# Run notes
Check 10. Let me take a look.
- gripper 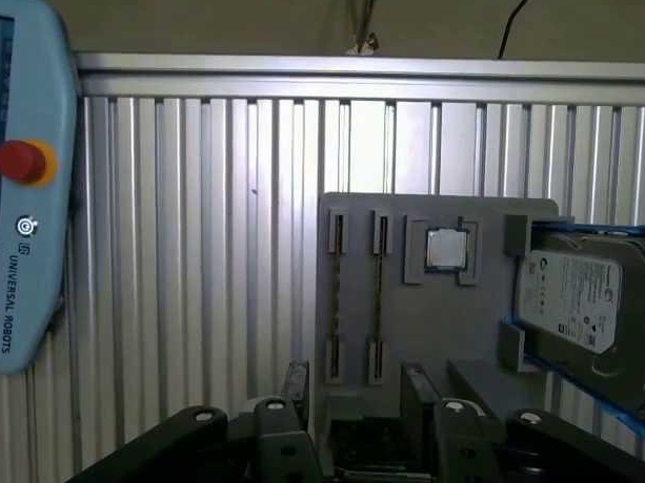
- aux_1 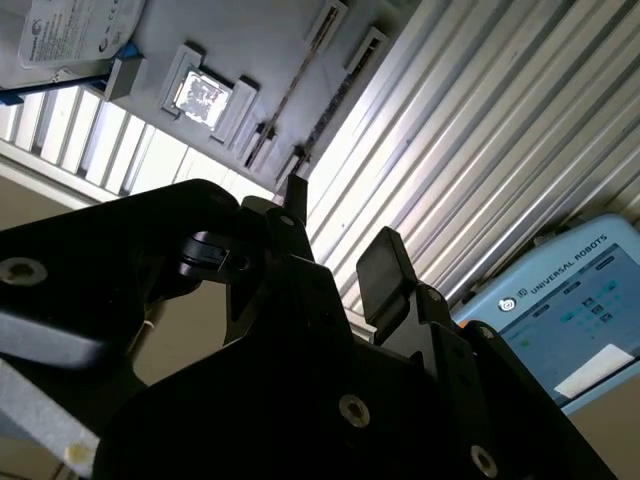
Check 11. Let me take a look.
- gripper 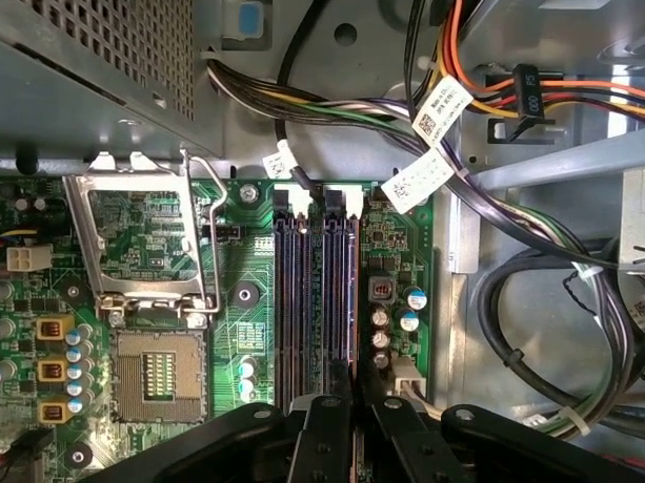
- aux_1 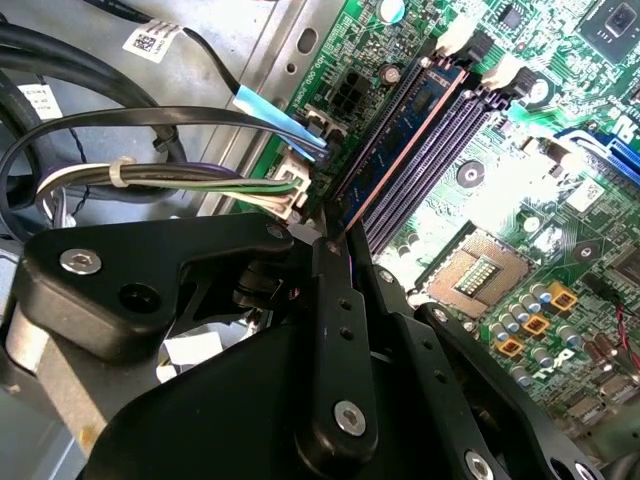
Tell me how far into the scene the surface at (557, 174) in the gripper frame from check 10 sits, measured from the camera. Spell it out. Thirty-six centimetres.
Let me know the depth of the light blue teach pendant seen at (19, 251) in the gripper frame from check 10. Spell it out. Thirty-two centimetres.
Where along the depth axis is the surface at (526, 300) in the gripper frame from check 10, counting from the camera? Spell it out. Thirty-three centimetres.
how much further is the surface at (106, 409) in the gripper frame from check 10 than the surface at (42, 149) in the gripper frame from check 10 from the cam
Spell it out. Five centimetres.
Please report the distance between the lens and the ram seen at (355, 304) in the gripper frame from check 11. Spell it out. Seventeen centimetres.
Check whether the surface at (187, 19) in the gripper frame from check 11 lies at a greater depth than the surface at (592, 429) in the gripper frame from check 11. No.
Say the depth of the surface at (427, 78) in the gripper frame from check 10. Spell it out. Thirty-five centimetres.
